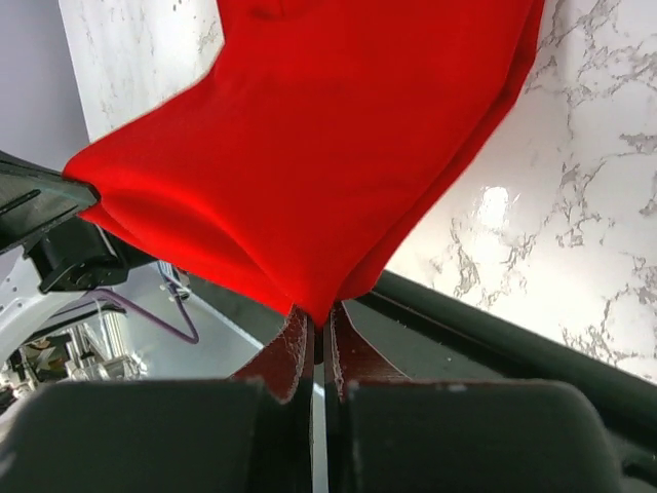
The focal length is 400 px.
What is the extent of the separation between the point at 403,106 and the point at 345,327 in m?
0.150

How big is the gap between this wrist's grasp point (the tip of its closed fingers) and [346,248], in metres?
0.024

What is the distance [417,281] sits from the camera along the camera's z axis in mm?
278

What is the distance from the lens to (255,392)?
3.6 centimetres

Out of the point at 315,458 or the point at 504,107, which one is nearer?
the point at 315,458

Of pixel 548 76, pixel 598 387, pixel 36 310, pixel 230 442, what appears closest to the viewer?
pixel 230 442

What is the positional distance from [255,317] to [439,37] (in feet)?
1.079

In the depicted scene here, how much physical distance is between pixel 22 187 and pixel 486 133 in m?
0.289

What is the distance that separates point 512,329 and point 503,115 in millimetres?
125

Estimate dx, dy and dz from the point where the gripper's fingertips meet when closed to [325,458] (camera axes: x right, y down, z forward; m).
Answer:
(0.002, 0.011, -0.090)

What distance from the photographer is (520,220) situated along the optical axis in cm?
21.6

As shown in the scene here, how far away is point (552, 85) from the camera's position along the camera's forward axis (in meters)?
0.187

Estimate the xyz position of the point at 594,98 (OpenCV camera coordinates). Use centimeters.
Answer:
(12.0, -6.7, 17.7)

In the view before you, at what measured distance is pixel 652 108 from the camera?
0.165 metres

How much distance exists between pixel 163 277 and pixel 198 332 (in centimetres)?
10.3

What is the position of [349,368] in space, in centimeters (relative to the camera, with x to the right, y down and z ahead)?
(0.5, 2.4, 8.1)

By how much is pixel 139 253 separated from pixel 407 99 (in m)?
0.385

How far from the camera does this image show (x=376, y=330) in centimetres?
31.8

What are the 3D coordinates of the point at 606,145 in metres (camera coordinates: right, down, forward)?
(0.127, -0.046, 0.180)

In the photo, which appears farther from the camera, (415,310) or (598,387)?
(415,310)

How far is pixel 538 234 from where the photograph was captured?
0.698 feet

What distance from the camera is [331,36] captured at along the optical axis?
235mm

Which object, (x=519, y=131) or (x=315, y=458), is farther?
(x=519, y=131)

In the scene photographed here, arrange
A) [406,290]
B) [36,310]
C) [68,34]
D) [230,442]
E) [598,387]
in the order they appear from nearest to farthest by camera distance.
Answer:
[230,442] < [598,387] < [406,290] < [36,310] < [68,34]

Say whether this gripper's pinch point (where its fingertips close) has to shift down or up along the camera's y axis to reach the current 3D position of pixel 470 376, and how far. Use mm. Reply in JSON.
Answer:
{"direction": "down", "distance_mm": 66}

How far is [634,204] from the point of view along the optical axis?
179 millimetres

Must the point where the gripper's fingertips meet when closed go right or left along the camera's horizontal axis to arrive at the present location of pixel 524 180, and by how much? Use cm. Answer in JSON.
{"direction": "right", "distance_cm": 10.5}
